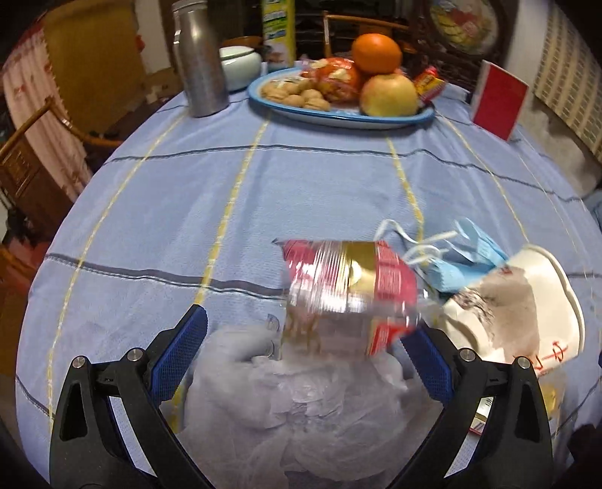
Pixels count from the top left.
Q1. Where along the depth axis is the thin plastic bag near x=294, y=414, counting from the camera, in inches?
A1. The camera is 3.4 in from the thin plastic bag near x=294, y=414.

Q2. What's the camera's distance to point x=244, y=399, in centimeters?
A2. 8.9 cm or so.

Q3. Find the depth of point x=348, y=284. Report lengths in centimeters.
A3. I'd estimate 8.1 cm.

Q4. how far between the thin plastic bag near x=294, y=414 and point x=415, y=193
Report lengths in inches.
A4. That's roughly 7.8 in.

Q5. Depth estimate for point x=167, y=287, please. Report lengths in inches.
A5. 5.6 in or so.

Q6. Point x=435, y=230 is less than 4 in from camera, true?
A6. no

